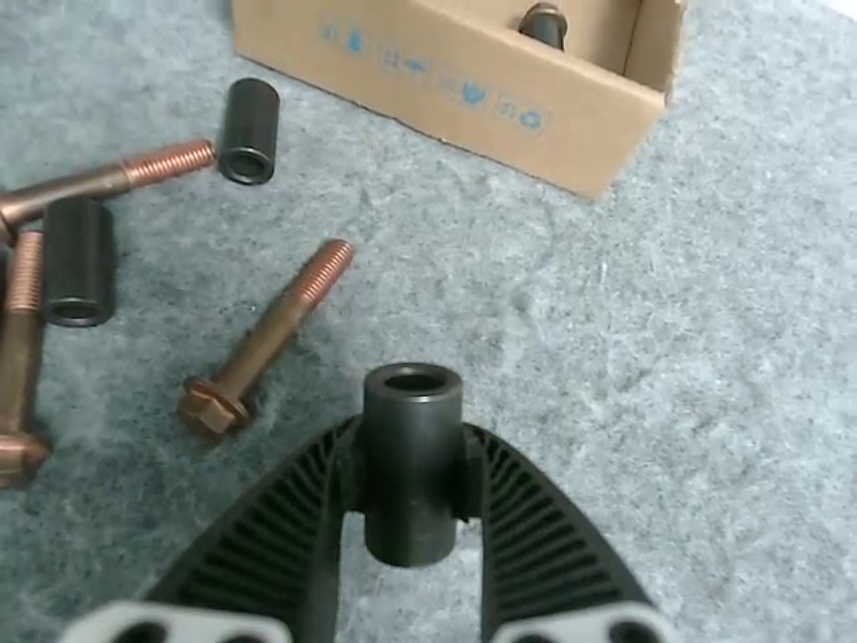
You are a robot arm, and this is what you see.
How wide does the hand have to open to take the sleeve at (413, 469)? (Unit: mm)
approximately 20 mm
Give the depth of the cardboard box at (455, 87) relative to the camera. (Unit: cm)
approximately 21.0 cm
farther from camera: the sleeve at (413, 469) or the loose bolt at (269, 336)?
the loose bolt
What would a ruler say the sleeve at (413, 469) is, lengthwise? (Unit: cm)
approximately 4.1 cm
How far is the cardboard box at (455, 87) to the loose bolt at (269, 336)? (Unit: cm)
approximately 10.8 cm
